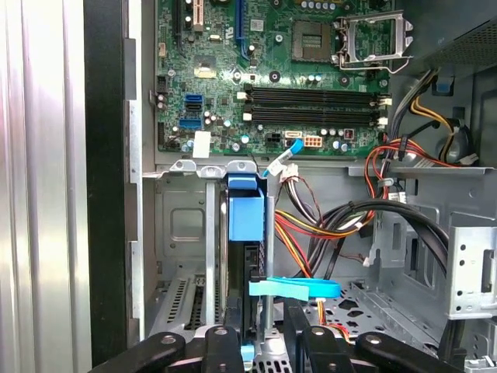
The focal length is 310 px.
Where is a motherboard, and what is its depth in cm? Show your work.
Position in the image: (249, 73)
Edge pixels: (156, 78), (387, 78)
Size in pixels = 387 - 156 = 231 px
Physical size ~ 24.2 cm
Distance from the camera = focal length * physical size / size in pixels = 310 * 24.2 / 231 = 32.5 cm
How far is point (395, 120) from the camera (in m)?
0.326
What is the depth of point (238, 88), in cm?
31.5
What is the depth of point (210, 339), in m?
0.103
